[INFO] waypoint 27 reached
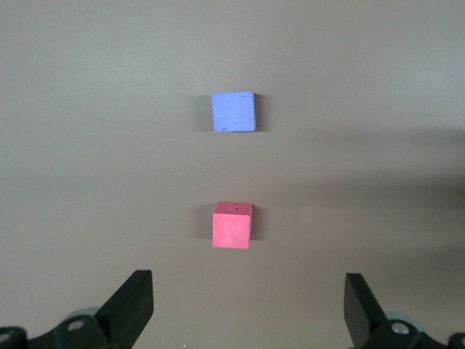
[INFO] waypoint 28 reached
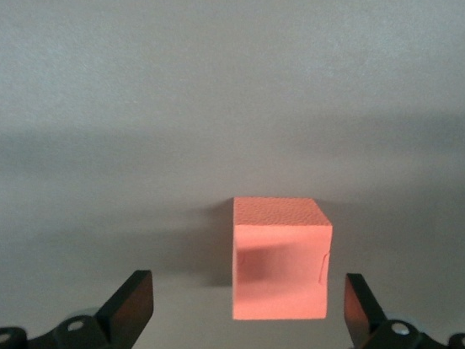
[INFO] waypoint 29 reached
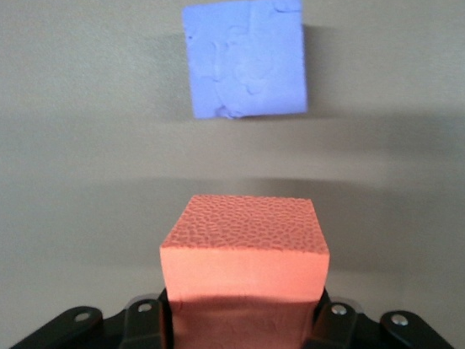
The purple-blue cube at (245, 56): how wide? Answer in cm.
6.0 cm
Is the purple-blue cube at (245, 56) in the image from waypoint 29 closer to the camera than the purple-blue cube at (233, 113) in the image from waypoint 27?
yes
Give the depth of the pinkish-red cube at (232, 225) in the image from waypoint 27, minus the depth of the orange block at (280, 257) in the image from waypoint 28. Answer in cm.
33.9 cm
